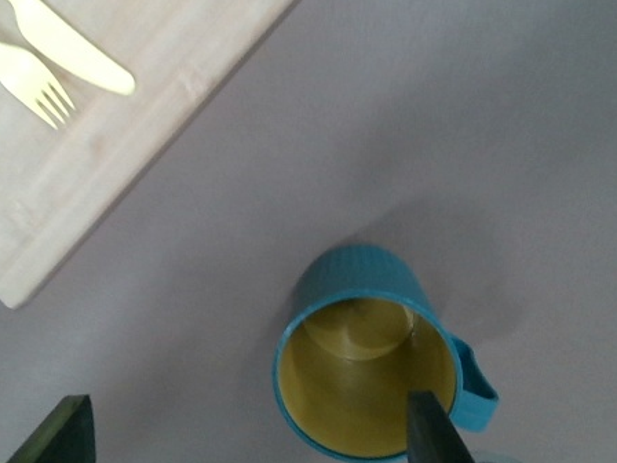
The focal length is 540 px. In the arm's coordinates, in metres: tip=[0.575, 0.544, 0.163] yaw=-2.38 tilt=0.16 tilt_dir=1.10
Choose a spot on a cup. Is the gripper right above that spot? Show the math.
Cup: pixel (362, 343)
Where the gripper would land: (303, 266)
Offset right in the image ≈ 0.036 m
Offset up in the image ≈ -0.045 m
Image right, in the arm's axes = (cos(yaw), sin(yaw)) = (cos(-2.38), sin(-2.38)) = (-0.724, -0.690)
Image up, in the arm's axes = (-sin(yaw), cos(yaw)) = (0.690, -0.724)
Move = offset right × image right + offset up × image up = 0.036 × (-0.724, -0.690) + (-0.045) × (0.690, -0.724) = (-0.057, 0.008) m
Goal = tip + move = (0.575, 0.544) + (-0.057, 0.008) = (0.518, 0.552) m
Distance to move = √((-0.057)² + 0.008²) = 0.058 m
Lined up (within 0.02 m)? 0.058 ≥ 0.02, so no
